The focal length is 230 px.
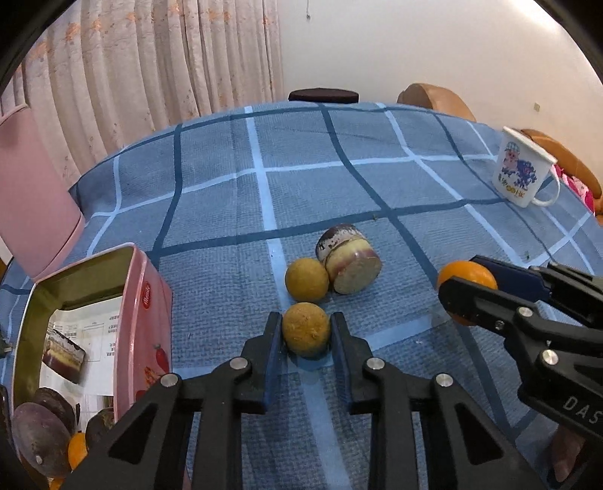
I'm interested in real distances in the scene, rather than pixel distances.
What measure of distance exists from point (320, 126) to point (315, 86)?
91.74 inches

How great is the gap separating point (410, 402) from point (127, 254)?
0.546 feet

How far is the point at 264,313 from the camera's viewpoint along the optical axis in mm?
139

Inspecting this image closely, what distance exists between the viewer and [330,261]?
134 mm

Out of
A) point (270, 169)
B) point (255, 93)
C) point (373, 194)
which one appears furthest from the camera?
point (255, 93)

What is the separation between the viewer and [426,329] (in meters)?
0.126

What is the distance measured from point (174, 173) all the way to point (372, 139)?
0.272 m

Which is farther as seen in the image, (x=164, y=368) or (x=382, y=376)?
(x=164, y=368)

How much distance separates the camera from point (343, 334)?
9.9cm

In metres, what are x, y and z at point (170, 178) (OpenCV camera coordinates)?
(-0.171, -0.105, 0.250)

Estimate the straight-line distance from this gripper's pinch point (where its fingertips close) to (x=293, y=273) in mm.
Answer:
28

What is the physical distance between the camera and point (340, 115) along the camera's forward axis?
28.2 cm

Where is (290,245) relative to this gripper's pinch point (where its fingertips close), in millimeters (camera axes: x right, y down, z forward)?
(-10, -46, 46)

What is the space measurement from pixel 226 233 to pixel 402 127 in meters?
0.300

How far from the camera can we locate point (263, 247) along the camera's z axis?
0.576 ft

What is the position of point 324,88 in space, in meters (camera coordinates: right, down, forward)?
(0.213, -1.796, 1.931)

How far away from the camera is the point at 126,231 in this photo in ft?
0.655

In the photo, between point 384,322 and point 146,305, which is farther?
point 384,322

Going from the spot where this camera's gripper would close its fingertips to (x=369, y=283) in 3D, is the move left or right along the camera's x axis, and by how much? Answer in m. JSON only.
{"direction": "right", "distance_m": 0.042}

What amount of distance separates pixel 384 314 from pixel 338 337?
5.2 centimetres

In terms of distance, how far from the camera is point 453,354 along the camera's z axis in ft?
0.372

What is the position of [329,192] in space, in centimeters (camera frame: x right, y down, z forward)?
(2.5, -6.6, 22.1)

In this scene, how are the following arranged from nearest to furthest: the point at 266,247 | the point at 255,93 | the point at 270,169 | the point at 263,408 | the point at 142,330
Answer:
the point at 263,408, the point at 142,330, the point at 266,247, the point at 270,169, the point at 255,93

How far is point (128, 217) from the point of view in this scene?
21.9cm

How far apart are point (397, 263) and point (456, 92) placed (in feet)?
8.677

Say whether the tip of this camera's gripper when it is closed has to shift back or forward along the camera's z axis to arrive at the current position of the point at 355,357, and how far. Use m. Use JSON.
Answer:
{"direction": "back", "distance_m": 0.047}
